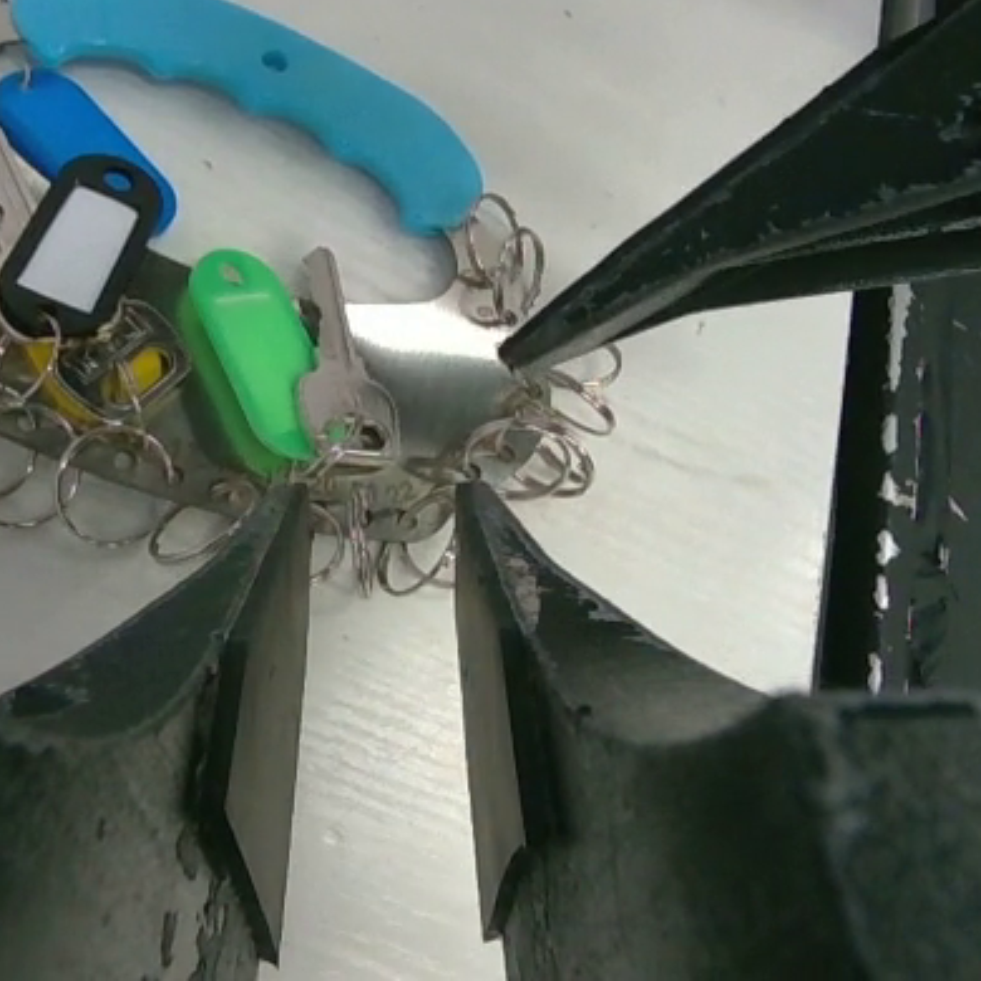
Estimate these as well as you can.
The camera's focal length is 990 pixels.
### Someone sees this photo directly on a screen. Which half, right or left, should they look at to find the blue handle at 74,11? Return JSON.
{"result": "left"}

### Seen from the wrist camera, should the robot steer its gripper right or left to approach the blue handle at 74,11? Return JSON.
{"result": "left"}

